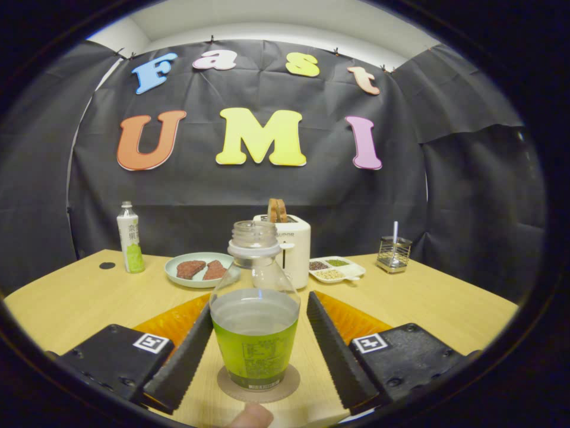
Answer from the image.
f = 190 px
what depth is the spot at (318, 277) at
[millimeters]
461 millimeters
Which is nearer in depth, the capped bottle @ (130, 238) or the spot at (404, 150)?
The capped bottle @ (130, 238)
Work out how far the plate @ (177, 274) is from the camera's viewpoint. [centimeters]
39.4 centimeters
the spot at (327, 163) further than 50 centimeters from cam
Yes
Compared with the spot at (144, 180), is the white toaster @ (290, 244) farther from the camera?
No
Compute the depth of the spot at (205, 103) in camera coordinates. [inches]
24.9 inches
